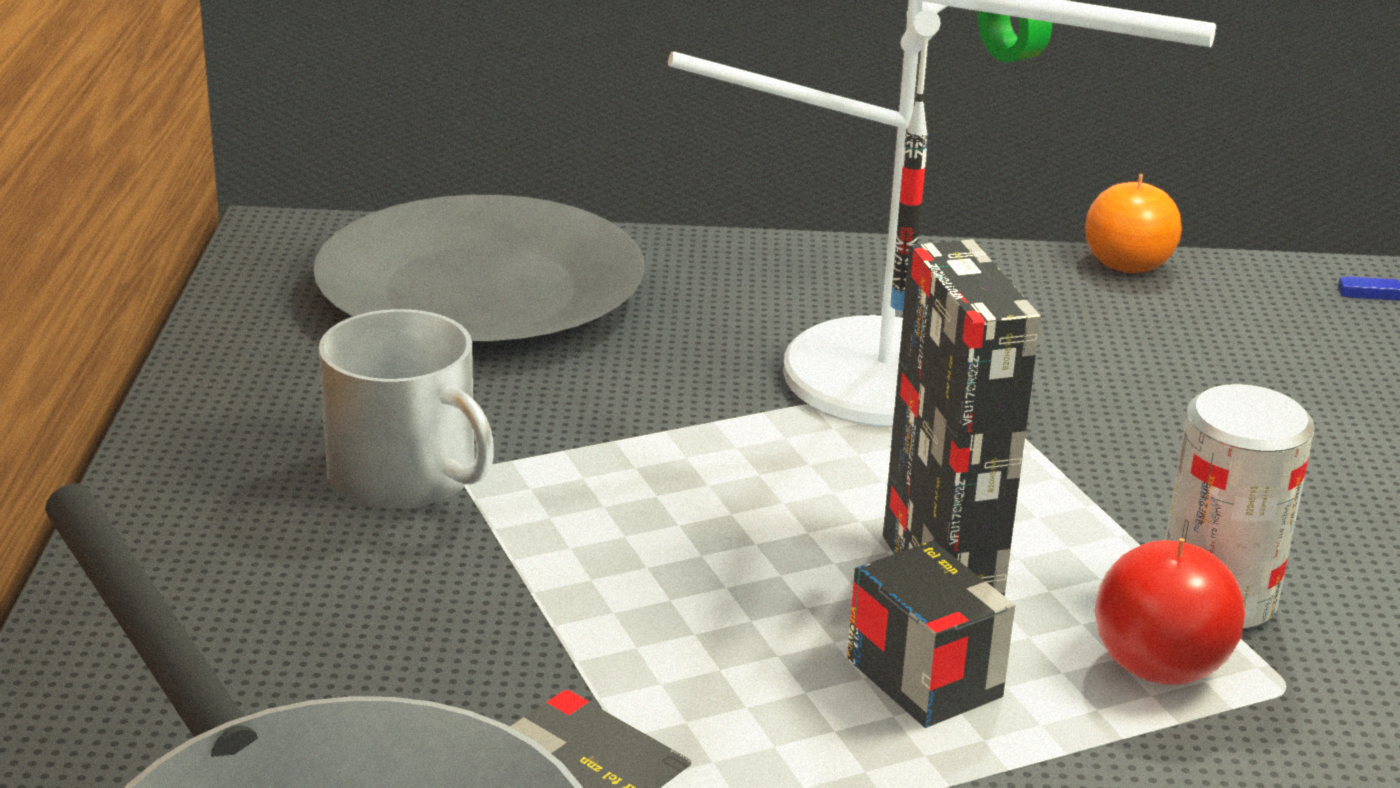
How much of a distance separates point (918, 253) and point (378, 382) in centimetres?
31.3

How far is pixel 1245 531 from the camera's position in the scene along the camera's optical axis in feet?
3.655

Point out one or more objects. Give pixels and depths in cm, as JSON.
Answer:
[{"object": "card", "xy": [600, 745], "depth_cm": 104.8}]

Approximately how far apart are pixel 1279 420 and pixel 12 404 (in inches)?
26.86

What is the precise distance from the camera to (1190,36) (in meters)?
1.195

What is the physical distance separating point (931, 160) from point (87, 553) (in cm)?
283.3

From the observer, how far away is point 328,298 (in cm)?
140.8

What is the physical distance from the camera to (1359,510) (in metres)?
1.265

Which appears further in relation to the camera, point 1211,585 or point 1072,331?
point 1072,331

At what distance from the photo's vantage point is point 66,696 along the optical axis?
107.0 cm

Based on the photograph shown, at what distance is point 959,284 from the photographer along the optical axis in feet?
3.572

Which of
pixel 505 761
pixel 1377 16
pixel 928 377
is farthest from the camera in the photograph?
pixel 1377 16

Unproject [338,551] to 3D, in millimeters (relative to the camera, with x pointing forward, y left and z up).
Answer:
(1191, 204, -89)

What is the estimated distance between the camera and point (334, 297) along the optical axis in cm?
141.2

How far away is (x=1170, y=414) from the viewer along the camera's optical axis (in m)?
1.357

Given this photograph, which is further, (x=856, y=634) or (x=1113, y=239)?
(x=1113, y=239)

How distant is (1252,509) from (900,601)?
0.199 meters

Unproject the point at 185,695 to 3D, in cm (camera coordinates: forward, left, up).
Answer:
(88.9, 21.7, -12.7)
